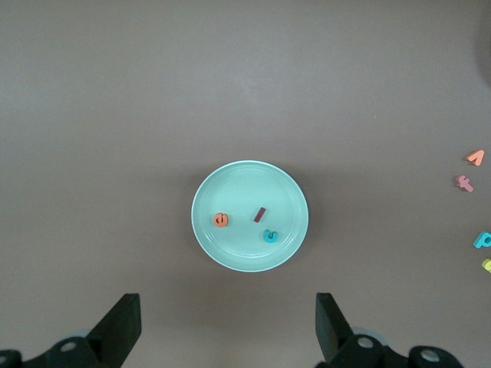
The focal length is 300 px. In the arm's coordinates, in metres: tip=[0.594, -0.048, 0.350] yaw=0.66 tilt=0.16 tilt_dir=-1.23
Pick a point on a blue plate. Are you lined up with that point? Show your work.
Blue plate: pixel (242, 187)
Spot straight below the gripper: (252, 174)
Error right in the picture ≈ -0.018 m
Error up in the picture ≈ -0.023 m
Picture right, in the arm's axes = (cos(yaw), sin(yaw)) = (cos(0.66), sin(0.66)) = (0.790, 0.613)
Picture up, in the arm's axes = (-sin(yaw), cos(yaw)) = (-0.613, 0.790)
Move = error right × picture right + error up × picture up = -0.018 × (0.790, 0.613) + (-0.023) × (-0.613, 0.790) = (0.000, -0.029) m
New position = tip + move = (0.594, -0.048) + (0.000, -0.029) = (0.594, -0.077) m
Distance to move = √(0.000² + (-0.029)²) = 0.029 m
Lined up (within 0.02 m)? 0.029 ≥ 0.02, so no
